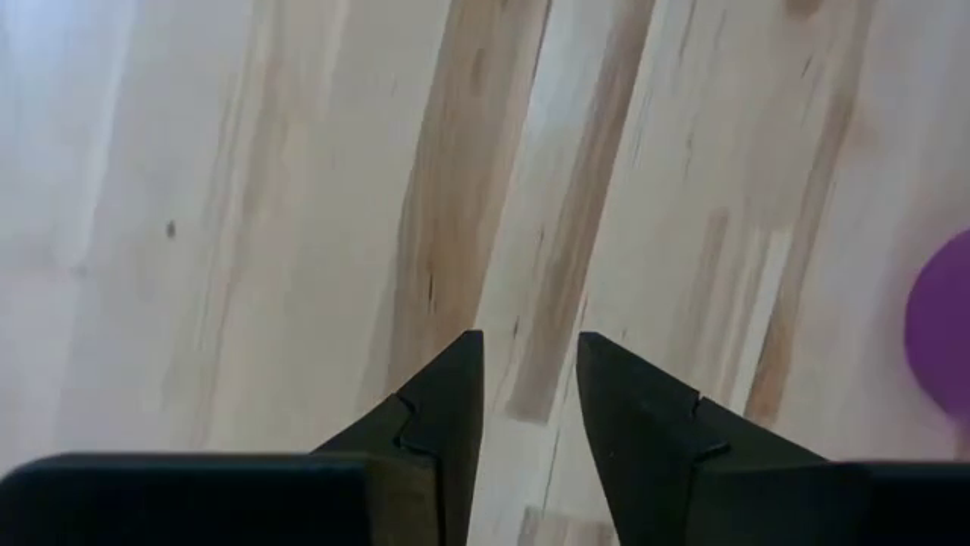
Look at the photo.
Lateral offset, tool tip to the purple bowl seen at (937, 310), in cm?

right 19.0 cm

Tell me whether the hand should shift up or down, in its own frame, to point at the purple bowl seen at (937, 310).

down

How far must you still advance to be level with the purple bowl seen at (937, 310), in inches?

around 4.0 in

